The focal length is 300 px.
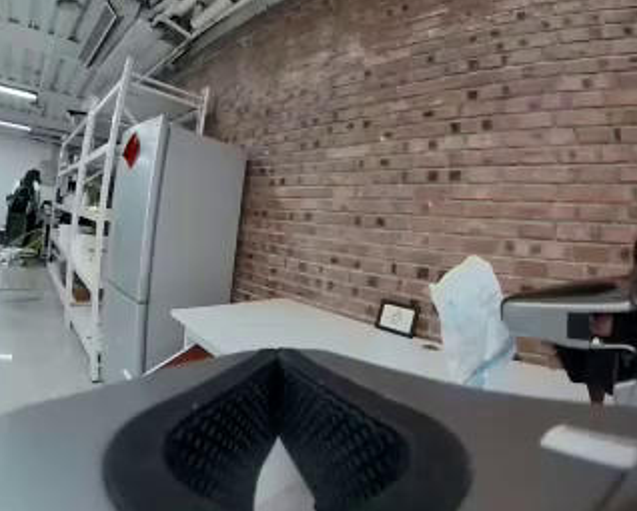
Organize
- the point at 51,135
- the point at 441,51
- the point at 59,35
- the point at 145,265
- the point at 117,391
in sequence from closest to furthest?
the point at 117,391 < the point at 441,51 < the point at 145,265 < the point at 59,35 < the point at 51,135

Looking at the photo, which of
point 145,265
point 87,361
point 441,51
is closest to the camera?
point 441,51

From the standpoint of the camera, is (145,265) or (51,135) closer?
(145,265)

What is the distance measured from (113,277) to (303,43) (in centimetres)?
165.4

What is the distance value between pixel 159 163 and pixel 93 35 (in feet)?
7.09

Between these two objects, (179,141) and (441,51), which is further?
(179,141)

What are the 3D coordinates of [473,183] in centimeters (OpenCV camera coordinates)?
(54.8, -23.7, 99.3)

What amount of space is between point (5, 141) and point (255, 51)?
4550mm

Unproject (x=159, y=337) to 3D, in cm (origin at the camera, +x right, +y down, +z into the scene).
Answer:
(-73.2, 40.7, 130.2)

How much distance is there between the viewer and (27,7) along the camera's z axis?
1446mm

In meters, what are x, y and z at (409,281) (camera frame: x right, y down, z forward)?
(0.342, 0.102, 1.140)

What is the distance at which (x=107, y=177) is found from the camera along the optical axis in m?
1.41

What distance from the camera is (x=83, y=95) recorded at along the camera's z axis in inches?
138.52

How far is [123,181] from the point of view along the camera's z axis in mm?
1323

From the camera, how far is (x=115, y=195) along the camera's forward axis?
4.562 feet

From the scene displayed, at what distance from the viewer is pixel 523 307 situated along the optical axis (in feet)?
0.71

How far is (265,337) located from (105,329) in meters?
1.15

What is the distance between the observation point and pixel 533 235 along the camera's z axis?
89.1cm

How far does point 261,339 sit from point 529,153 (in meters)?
1.06

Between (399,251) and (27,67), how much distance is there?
497.3 cm

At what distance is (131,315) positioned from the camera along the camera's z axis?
123.0cm

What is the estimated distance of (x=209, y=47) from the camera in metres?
2.00

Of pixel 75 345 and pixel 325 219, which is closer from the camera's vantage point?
pixel 325 219
